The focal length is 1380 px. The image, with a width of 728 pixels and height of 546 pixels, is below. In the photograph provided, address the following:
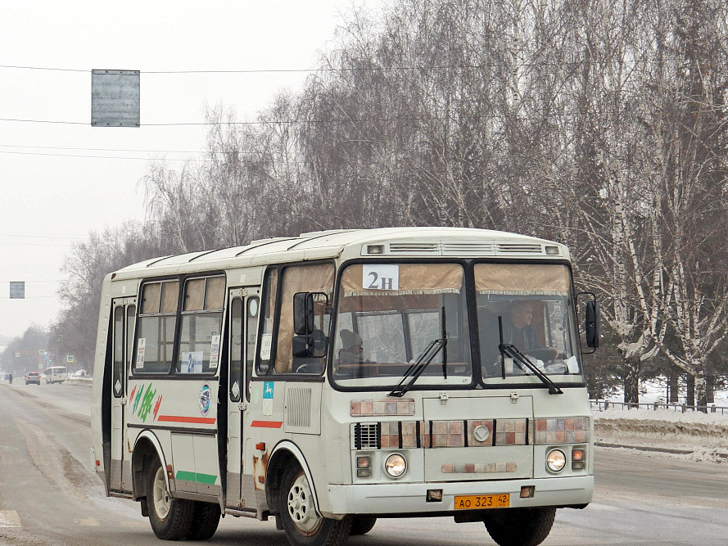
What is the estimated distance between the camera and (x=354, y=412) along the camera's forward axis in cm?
1065

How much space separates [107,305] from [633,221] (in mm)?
24029

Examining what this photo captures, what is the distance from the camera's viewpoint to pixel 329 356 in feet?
35.5

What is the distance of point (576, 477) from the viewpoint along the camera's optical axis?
437 inches

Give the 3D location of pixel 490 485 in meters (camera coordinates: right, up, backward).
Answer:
(1.00, -1.67, -10.79)

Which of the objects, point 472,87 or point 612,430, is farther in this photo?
point 472,87

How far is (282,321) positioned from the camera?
1167cm

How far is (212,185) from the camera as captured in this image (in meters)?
71.2

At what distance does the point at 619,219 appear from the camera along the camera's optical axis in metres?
35.2

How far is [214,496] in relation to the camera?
41.2 ft

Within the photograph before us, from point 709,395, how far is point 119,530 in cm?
3980

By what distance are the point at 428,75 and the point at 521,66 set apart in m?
4.51

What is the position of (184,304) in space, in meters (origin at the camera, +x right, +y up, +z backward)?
(-1.75, -0.30, -13.43)

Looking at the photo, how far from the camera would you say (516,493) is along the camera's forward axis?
10.9 metres

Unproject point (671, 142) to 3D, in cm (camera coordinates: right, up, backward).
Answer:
(768, 327, -3433)

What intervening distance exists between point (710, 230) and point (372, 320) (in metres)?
25.4

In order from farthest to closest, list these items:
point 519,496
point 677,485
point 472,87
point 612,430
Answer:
point 472,87
point 612,430
point 677,485
point 519,496

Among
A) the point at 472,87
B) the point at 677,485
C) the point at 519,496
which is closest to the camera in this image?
the point at 519,496

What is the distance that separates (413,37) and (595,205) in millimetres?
11018

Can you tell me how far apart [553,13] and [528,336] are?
28682mm

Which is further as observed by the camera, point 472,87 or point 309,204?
point 309,204

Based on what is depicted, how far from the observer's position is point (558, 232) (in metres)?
37.2
